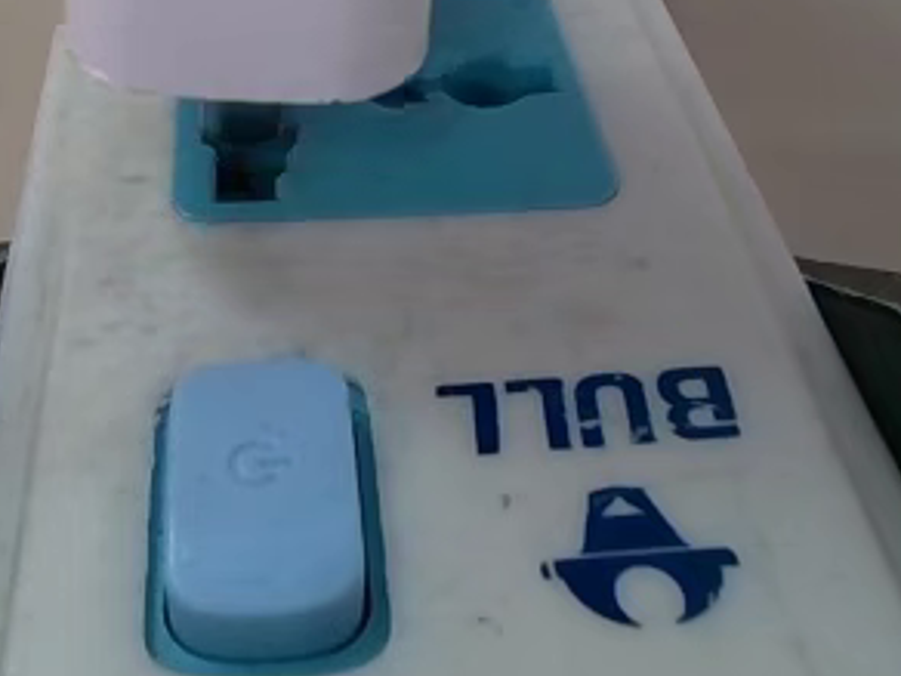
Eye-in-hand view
**Hey, how wide's the blue switch located at (260, 526)?
(A) 2.3 cm
(B) 1.1 cm**
(B) 1.1 cm

**Whats the length of the blue switch located at (260, 526)
(in cm)**
1.7 cm

